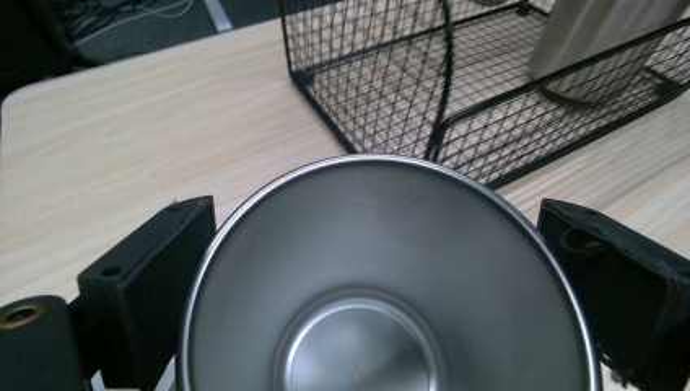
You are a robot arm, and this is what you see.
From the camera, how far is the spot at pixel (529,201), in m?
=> 0.263 metres
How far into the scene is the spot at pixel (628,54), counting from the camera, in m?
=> 0.279 metres
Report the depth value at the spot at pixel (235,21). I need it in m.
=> 1.646 metres
